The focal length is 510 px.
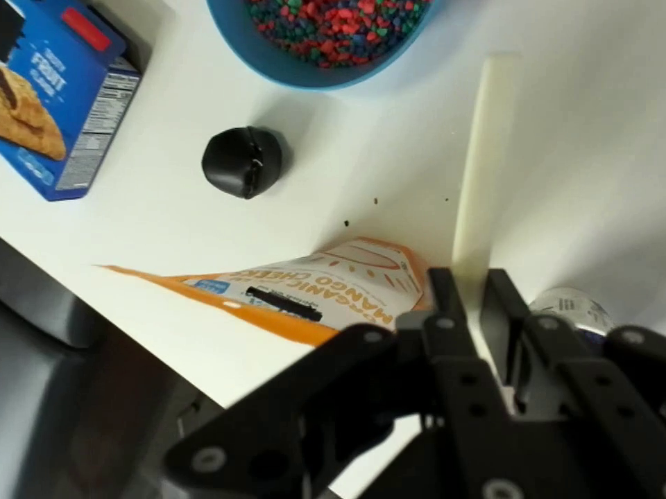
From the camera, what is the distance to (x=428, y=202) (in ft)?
1.259

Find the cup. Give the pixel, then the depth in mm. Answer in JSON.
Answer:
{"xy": [570, 304], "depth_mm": 297}

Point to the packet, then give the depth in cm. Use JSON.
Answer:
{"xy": [341, 285], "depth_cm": 29.1}

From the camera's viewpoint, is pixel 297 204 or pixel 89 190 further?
pixel 89 190

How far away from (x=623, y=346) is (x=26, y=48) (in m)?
0.520

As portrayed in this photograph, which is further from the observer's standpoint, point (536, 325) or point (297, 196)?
point (297, 196)

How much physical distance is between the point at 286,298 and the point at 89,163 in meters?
0.322

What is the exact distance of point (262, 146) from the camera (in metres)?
0.394

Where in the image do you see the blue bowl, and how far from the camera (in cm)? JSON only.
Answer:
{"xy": [284, 66], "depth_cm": 36.0}

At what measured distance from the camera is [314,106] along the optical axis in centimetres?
40.8

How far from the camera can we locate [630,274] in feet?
1.096

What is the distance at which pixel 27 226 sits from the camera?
579 mm

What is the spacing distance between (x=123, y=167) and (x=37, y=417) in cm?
81.3

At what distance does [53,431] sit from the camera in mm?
1127

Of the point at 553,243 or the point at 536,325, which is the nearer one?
the point at 536,325

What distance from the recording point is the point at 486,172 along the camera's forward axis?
0.477 ft

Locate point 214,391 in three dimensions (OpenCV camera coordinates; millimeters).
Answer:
(-119, 143, 522)

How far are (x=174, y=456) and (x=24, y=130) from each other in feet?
1.615

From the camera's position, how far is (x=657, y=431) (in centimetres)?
7.9

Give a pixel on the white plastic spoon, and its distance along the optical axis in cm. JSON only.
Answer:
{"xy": [483, 159], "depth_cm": 14.4}

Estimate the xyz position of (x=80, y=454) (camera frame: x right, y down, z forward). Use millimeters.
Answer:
(-734, 601, 1546)
